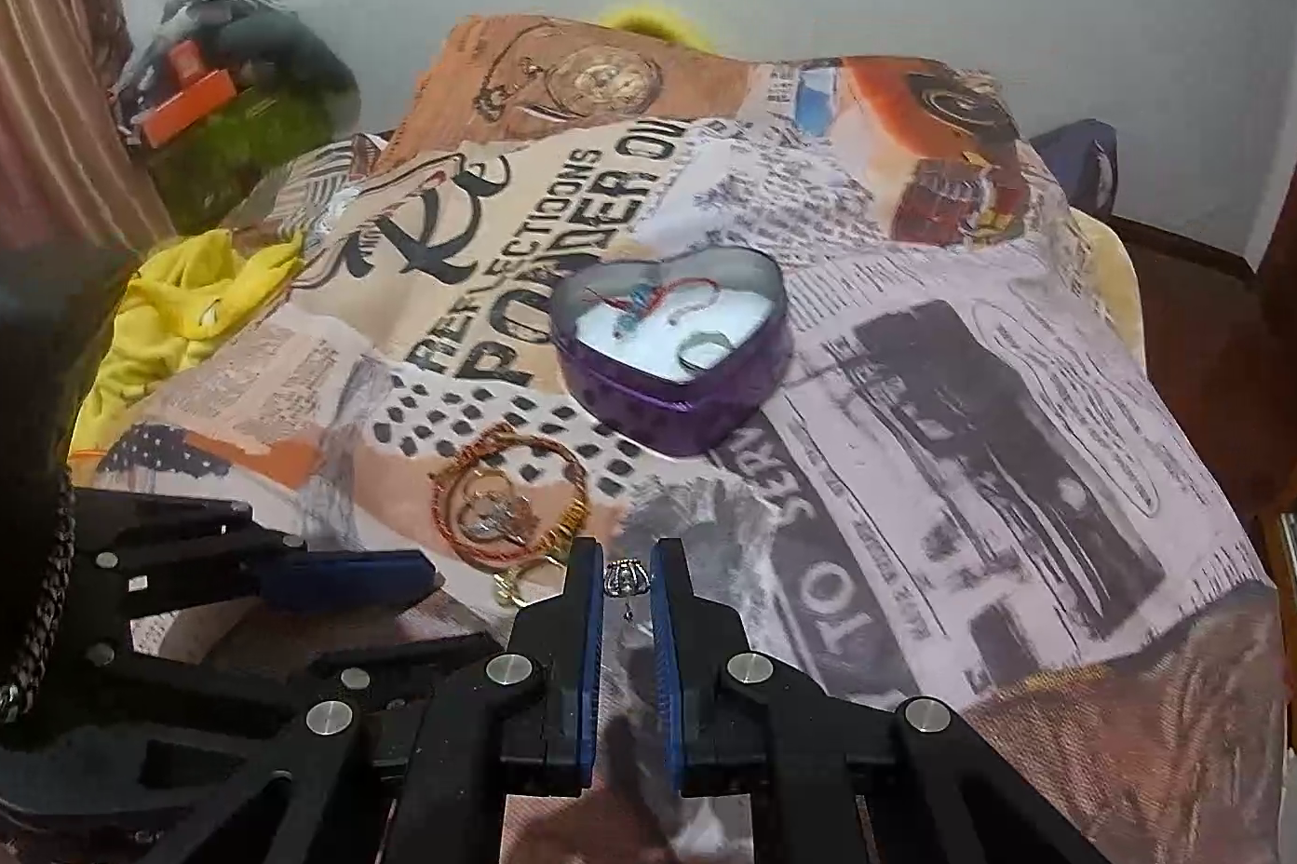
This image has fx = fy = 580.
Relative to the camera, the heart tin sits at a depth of 0.195 m.
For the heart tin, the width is 0.092 m.
